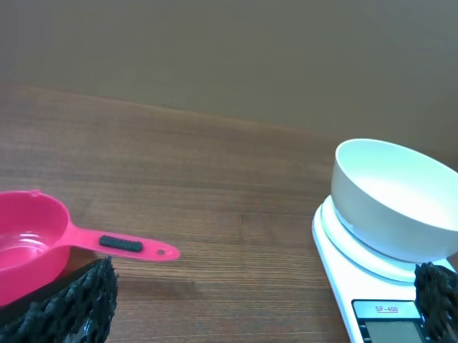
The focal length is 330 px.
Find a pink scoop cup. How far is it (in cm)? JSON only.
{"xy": [17, 232], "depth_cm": 27.6}
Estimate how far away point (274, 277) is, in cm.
31.8
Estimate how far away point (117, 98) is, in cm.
57.2
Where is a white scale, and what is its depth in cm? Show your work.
Location: (371, 278)
Edges: (331, 285), (400, 260)
Apparent size = sqrt((400 - 331)^2 + (285 - 260)^2) = 73 px
Actual size: about 7.3 cm
Depth = focal length * actual size / apparent size = 330 * 7.3 / 73 = 33.0 cm
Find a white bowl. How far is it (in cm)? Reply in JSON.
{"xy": [391, 221], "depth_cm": 28.4}
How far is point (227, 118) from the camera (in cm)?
61.4
